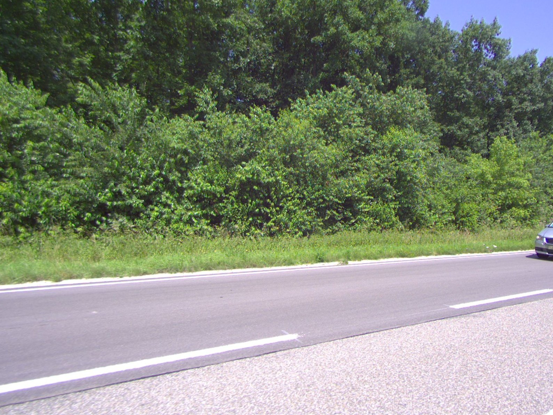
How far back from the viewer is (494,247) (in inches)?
556

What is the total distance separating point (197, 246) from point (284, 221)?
13.4 feet

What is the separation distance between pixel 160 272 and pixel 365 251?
6.43 meters

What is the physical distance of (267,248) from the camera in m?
11.4

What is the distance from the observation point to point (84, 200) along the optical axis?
1057 centimetres

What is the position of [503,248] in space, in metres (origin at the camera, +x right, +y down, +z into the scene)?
(9.66, 1.67, 14.40)

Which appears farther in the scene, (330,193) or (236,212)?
(330,193)

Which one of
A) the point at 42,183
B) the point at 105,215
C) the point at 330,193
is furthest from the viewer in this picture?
the point at 330,193

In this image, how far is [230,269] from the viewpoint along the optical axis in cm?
846

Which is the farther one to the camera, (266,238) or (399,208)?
(399,208)

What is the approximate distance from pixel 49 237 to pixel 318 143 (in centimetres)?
1056

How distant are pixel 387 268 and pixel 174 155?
8399 millimetres

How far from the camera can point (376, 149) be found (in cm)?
1661

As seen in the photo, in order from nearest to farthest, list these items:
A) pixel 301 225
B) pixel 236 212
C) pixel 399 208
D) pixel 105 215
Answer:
pixel 105 215, pixel 236 212, pixel 301 225, pixel 399 208

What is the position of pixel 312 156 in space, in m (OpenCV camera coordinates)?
(1.52, -2.01, 14.17)

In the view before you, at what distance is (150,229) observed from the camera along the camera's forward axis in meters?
11.2

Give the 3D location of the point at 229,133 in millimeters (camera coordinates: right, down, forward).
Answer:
(-1647, -2519, 12194)

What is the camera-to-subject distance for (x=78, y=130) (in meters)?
9.69

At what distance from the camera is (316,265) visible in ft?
30.7

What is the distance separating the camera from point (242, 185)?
12.9 meters

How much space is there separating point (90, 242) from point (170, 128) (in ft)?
15.8

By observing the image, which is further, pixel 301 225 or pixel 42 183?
pixel 301 225

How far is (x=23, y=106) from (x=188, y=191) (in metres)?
5.51
